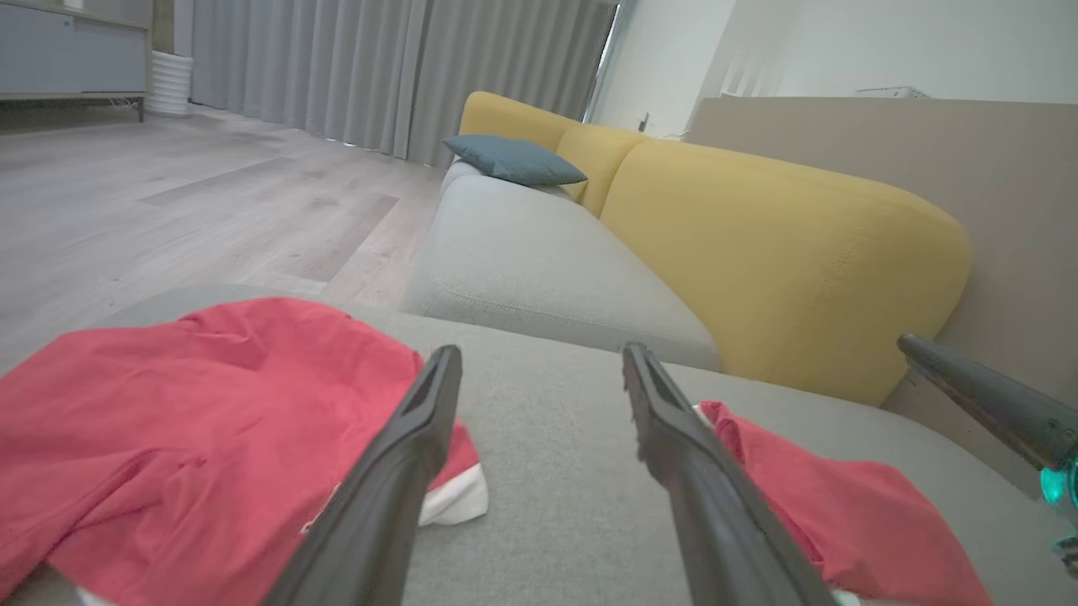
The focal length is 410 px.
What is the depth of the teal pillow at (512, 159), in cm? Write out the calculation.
True size ≈ 64.2 cm
Opposite edges: (444, 142), (587, 178)
Size in pixels = √((587 − 444)² + (178 − 142)²) = 147 px
Depth = focal length × true size ÷ size in pixels = 410 × 64.2 ÷ 147 = 179.1 cm
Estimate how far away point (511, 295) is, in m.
0.647
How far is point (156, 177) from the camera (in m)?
1.538
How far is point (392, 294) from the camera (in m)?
1.258
